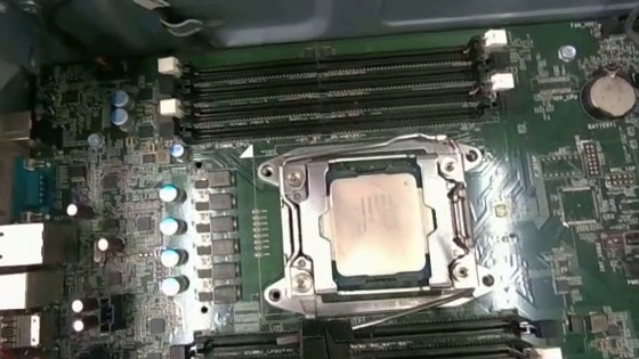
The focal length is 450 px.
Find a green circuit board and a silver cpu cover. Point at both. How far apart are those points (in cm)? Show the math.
Green circuit board: at (568, 180), depth ≈ 20.5 cm
Silver cpu cover: at (391, 225), depth ≈ 19.7 cm
Offset in the image plane ≈ 8.5 cm
Depth offset = 20.5 − 19.7 = 0.8 cm
Straight-line distance = √(offset in the image plane² + depth offset²) = √(8.5² + 0.8²) = 8.5 cm
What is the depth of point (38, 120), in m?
0.201
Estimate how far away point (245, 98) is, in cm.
21.7
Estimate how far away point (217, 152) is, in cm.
21.4
